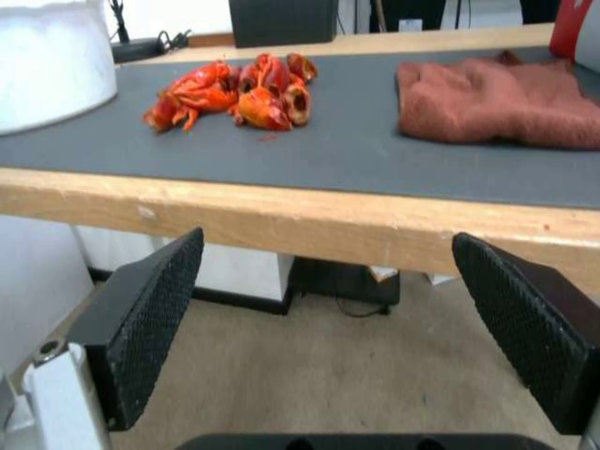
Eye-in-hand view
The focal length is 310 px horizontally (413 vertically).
Report the depth value at the point at <307, 389>. Roughly is fine.
98cm
Which has the larger depth value, the point at <165, 164> or the point at <239, 130>?
the point at <239, 130>
Seen from the camera, which is farther off, the point at <467, 389> or the point at <391, 183>?
the point at <467, 389>
What's the camera depth reading for the point at <236, 344>? Roughly is fine.
112cm
how far the point at <391, 183> from the point at <165, 164>
Roughly is fine.
17cm
